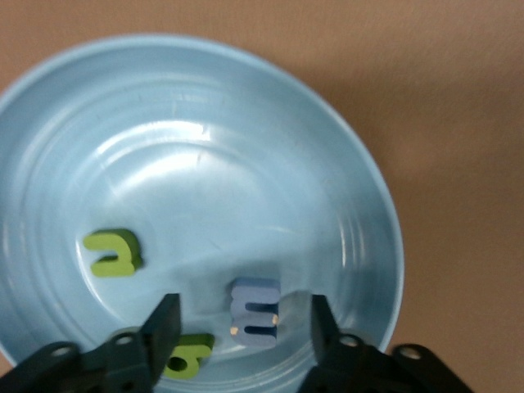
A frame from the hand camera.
horizontal and vertical end effector correction for the blue plate located at (178, 141)	29mm left, then 90mm up
